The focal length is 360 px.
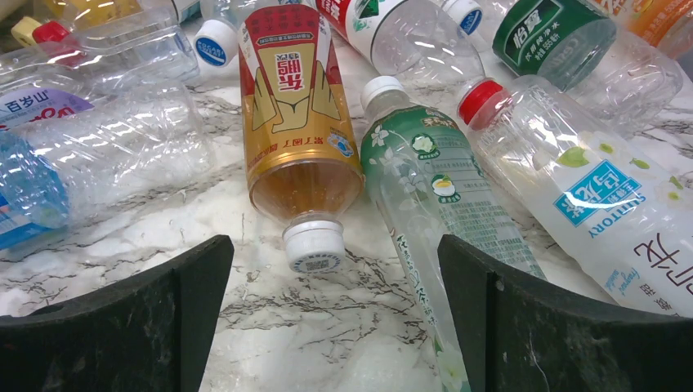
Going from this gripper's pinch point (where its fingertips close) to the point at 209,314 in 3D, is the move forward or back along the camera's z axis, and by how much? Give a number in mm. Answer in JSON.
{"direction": "back", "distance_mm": 25}

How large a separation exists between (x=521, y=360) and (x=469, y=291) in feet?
0.113

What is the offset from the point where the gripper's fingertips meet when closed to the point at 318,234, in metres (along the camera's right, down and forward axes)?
(-0.008, -0.001, 0.025)

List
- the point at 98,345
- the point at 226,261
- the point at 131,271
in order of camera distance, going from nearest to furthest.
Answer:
the point at 98,345, the point at 226,261, the point at 131,271

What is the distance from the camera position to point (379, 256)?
217mm

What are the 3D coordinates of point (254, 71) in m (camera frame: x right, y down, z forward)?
(-0.058, -0.077, 0.215)

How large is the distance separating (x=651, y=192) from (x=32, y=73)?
1.234 ft

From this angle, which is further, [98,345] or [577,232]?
[577,232]

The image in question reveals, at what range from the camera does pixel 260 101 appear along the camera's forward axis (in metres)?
0.201

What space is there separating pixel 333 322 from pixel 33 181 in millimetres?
185

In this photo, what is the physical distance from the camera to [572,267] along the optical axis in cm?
20.8

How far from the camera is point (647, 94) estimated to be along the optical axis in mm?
230

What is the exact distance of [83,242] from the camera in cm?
22.3

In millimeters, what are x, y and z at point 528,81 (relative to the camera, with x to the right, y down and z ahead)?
(107, -70, 210)

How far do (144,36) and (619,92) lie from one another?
1.194ft

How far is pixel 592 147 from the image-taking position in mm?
180

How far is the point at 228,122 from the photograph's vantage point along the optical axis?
0.912 ft

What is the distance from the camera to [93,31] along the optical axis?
290 mm

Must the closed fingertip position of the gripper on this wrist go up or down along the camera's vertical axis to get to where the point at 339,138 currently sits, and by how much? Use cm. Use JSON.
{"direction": "up", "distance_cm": 5.1}

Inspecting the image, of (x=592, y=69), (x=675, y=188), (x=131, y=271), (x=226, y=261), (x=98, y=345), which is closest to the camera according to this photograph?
(x=98, y=345)

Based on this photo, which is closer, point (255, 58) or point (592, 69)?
point (255, 58)

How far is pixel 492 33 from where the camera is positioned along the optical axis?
29.5cm

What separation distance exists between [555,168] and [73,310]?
20.5 centimetres

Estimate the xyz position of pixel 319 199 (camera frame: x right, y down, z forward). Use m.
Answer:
(-0.016, 0.001, 0.194)

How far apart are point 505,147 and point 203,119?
22.2 centimetres

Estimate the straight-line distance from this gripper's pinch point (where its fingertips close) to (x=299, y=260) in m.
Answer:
0.031
